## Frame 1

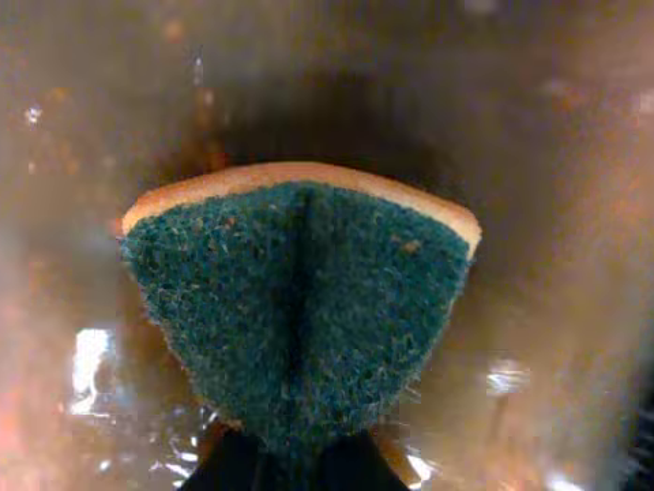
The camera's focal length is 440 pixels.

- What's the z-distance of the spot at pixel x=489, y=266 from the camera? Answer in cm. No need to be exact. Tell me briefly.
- Estimated at 9 centimetres.
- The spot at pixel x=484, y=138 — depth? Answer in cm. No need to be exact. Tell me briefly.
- 9 centimetres from the camera.
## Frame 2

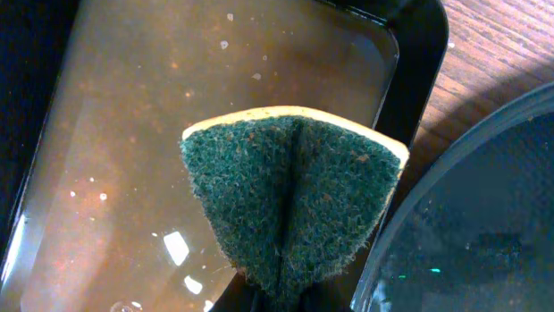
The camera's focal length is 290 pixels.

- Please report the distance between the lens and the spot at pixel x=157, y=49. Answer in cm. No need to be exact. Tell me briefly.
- It's roughly 16 centimetres from the lens.
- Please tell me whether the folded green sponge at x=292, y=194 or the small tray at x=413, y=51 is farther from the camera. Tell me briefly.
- The small tray, I'd say.
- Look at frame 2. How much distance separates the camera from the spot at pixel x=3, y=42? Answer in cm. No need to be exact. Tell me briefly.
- 12 centimetres.
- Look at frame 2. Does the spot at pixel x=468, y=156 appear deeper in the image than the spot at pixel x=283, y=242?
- Yes.
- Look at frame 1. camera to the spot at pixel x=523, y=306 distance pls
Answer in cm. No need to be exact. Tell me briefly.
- About 9 centimetres from the camera.
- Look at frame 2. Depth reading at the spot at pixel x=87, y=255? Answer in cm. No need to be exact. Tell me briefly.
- Approximately 16 centimetres.
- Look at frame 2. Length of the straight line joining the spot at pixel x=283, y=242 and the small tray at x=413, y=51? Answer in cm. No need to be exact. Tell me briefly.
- ~13 centimetres
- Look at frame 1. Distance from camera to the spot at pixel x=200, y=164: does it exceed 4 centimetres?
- Yes.
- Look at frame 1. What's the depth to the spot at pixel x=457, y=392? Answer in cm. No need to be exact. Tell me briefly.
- It's about 10 centimetres away.
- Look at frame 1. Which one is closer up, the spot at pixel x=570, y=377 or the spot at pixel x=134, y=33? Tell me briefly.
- I'd say the spot at pixel x=134, y=33.
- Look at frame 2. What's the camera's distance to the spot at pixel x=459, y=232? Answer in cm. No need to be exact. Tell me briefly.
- About 18 centimetres from the camera.
